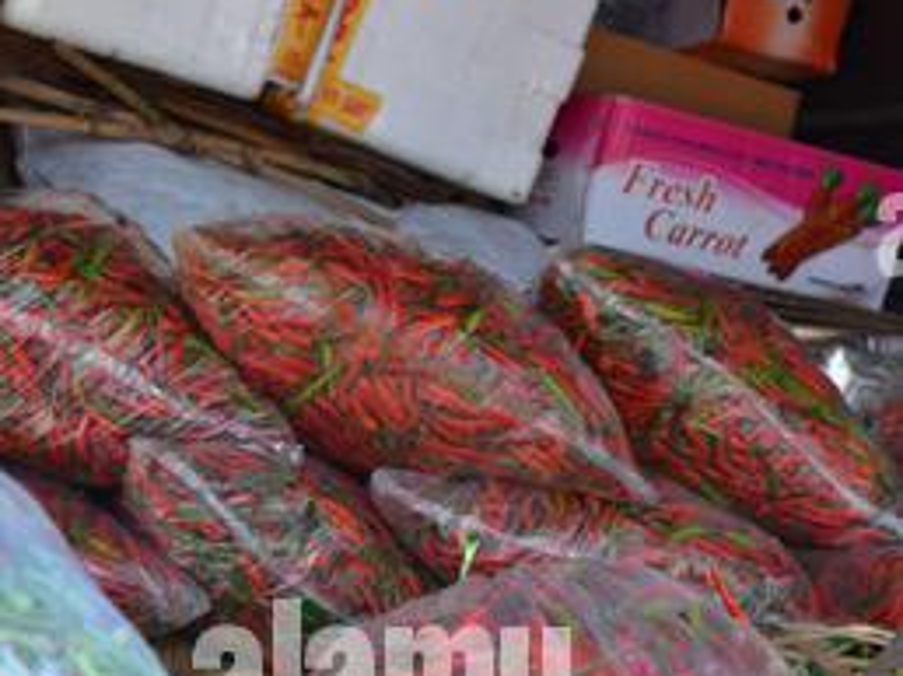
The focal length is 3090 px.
the cardboard box at 687,85/the bundle of chili pepper at 404,359 farther from lens = cardboard box
the bundle of chili pepper at 404,359 long side (metres) = 0.5
